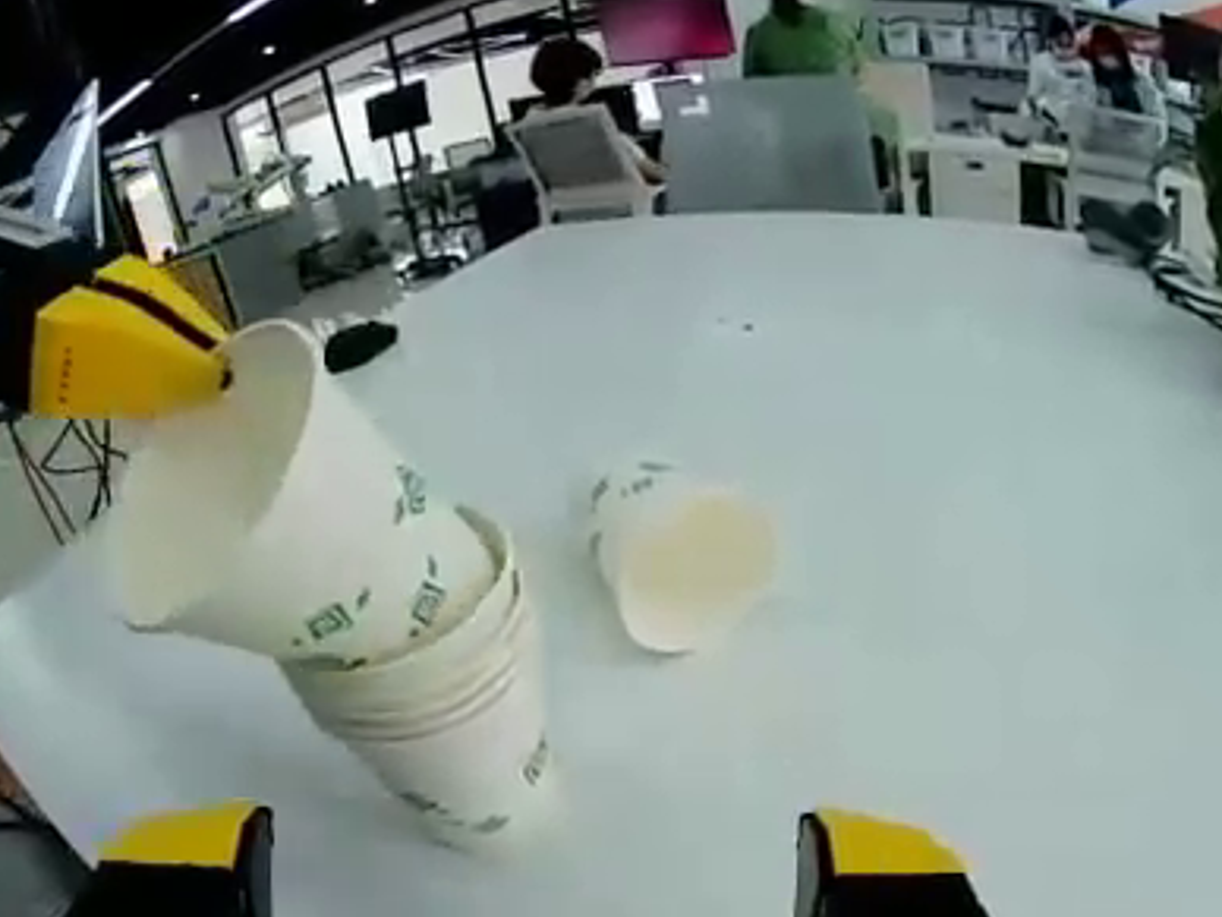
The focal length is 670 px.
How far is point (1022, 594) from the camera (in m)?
0.245
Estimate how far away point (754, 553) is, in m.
0.273
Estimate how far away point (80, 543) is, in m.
0.505
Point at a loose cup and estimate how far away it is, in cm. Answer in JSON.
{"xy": [678, 559], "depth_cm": 26.6}
